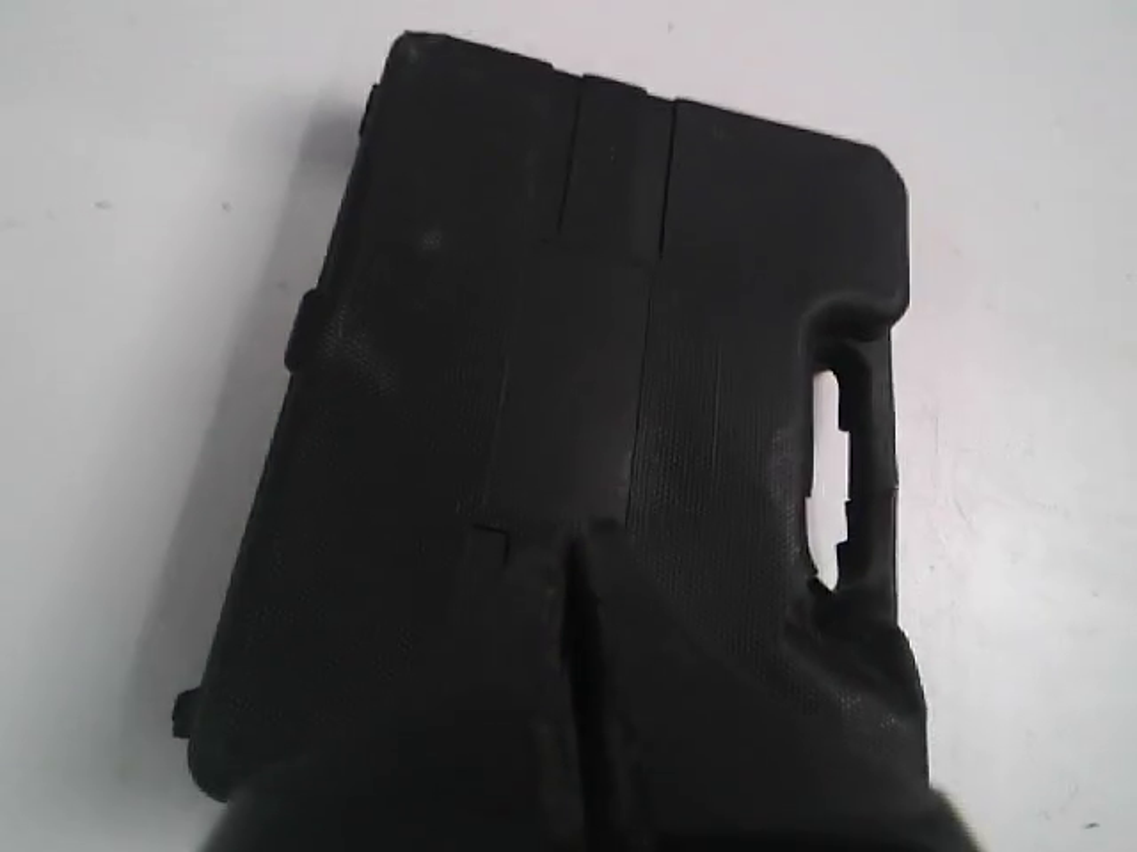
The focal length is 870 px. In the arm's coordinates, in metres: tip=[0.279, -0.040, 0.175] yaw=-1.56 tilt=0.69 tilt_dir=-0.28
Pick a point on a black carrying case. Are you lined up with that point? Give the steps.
Black carrying case: at (764, 320)
Where the gripper would land if lowered vertically: (438, 641)
Gap right in the picture ~ 0.106 m
Gap up in the picture ~ 0.110 m
Picture right, in the arm's axes = (cos(yaw), sin(yaw)) = (cos(-1.56), sin(-1.56)) = (0.011, -1.000)
Picture up, in the arm's axes = (-sin(yaw), cos(yaw)) = (1.000, 0.011)
Move = gap right * picture right + gap up * picture up = 0.106 * (0.011, -1.000) + 0.110 * (1.000, 0.011) = (0.111, -0.105) m
Target = tip + move = (0.279, -0.040) + (0.111, -0.105) = (0.390, -0.145) m
Length of the move = sqrt(0.111**2 + (-0.105)**2) = 0.153 m
Lined up (within 0.02 m)? 0.153 >= 0.02, so no
